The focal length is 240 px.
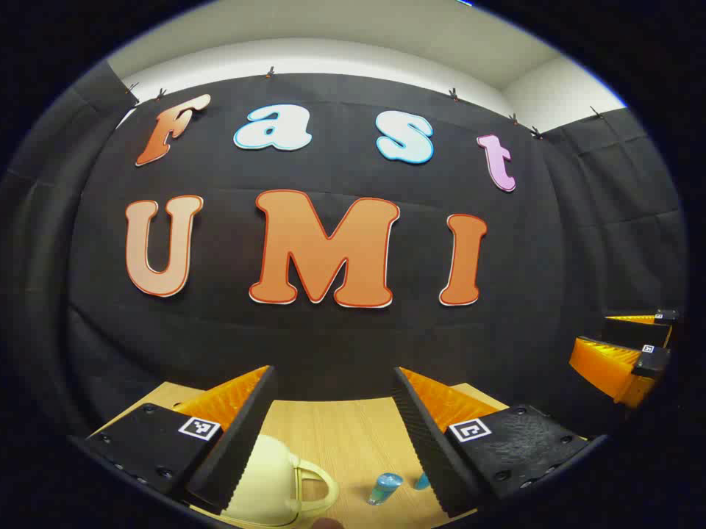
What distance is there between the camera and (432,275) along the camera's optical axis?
26.93 inches

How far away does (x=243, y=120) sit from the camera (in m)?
0.59

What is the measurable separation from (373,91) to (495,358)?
4.206ft

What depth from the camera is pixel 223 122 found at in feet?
1.91

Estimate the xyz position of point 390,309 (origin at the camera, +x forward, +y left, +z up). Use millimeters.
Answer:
(666, -111, -149)

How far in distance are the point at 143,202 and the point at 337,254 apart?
69.4 centimetres

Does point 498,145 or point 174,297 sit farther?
point 498,145

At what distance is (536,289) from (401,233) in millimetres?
687

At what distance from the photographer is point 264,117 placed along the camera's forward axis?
0.61m

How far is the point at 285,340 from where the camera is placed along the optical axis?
0.61 m

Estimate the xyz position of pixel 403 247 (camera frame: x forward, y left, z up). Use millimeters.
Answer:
(674, -147, 55)

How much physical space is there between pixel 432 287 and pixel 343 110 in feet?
2.42

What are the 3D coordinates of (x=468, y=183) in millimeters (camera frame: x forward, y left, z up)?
(721, -416, 327)

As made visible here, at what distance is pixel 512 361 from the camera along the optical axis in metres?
0.76

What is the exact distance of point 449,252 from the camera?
69.5 cm

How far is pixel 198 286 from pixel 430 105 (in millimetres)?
1133

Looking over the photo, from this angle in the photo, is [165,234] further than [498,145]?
No

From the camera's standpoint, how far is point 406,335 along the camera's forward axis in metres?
0.68

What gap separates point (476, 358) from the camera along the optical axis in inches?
28.59

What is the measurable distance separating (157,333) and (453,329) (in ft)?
3.24
